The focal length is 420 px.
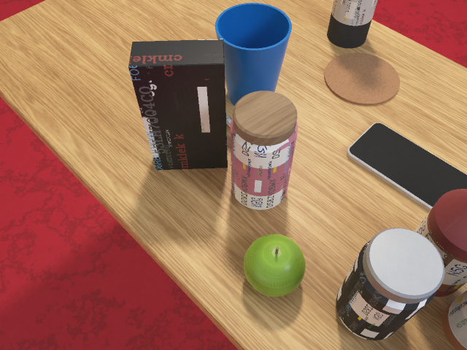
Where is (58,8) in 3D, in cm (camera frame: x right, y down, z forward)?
(-29.0, -27.7, 70.4)

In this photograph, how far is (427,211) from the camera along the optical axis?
18.84 inches

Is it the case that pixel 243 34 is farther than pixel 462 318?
Yes

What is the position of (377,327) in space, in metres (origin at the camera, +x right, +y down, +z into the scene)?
(0.123, 0.129, 0.361)

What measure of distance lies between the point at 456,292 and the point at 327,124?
0.246 m

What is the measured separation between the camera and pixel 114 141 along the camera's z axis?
1.770 ft

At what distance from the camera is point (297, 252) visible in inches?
15.66

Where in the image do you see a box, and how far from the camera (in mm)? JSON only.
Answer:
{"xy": [182, 101], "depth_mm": 420}

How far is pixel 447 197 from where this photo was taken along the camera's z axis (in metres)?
0.366

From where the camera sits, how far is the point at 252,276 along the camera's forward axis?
39.5 centimetres

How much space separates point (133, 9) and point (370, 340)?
0.600 meters

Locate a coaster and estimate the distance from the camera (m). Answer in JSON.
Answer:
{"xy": [362, 79], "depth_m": 0.597}

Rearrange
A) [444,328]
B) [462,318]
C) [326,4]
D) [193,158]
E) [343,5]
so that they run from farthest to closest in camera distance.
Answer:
[326,4] → [343,5] → [193,158] → [444,328] → [462,318]

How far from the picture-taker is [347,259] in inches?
17.56

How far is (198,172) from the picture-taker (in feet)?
1.677

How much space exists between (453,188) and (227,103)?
0.298 metres

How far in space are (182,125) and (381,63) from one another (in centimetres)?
33.5

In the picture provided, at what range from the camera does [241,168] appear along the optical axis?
42.3 centimetres

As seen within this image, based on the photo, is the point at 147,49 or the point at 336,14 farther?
the point at 336,14
